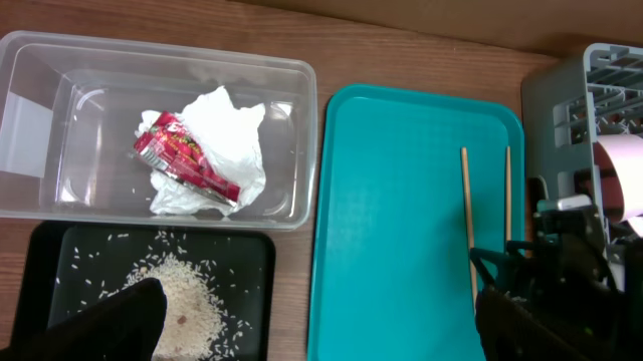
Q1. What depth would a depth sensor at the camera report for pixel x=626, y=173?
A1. 37.9 cm.

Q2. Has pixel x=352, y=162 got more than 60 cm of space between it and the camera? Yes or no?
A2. No.

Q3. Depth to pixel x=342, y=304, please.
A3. 43.4 cm.

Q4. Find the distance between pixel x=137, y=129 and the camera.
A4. 42.2 cm.

